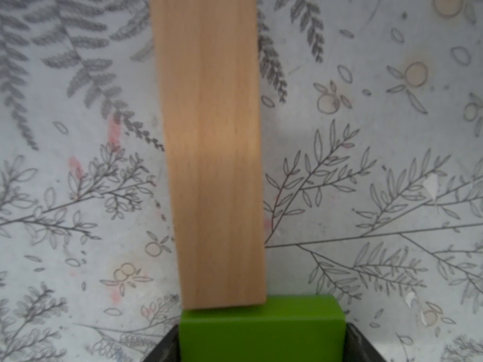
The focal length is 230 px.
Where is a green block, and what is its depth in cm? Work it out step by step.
Pixel: (274, 345)
Opposite edges: (180, 346), (344, 339)
Apparent span = √((344 − 180)² + (346 − 339)²) = 164 px
Actual span ≈ 5.9 cm
Distance from the camera = focal length × actual span / apparent span = 230 × 5.9 / 164 = 8.3 cm
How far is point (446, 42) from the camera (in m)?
0.084
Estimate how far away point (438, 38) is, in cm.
8.4
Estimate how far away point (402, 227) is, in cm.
9.6
